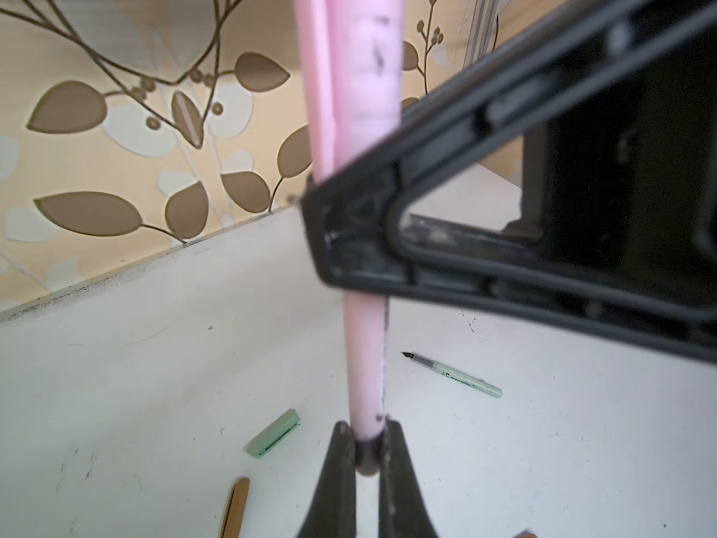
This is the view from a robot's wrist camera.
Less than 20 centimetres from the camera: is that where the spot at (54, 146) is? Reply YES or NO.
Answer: NO
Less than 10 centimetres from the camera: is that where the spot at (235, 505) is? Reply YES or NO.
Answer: NO
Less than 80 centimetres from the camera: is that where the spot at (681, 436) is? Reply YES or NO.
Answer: YES
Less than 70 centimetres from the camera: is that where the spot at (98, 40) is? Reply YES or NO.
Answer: YES
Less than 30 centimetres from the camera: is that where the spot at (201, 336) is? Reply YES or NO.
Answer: NO
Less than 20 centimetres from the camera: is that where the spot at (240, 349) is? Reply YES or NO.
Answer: NO
